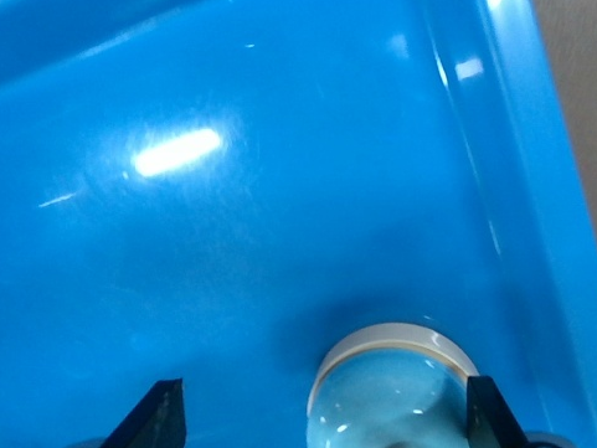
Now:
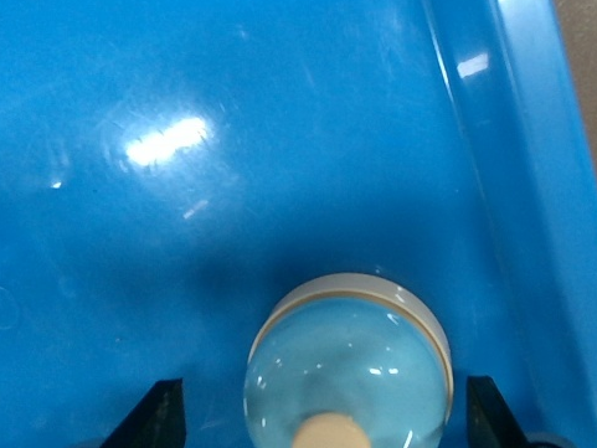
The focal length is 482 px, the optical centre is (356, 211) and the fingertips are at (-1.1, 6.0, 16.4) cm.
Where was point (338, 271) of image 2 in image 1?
[378, 322]
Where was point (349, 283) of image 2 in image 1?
[391, 336]
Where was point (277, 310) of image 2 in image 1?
[331, 361]
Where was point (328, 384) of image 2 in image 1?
[383, 426]
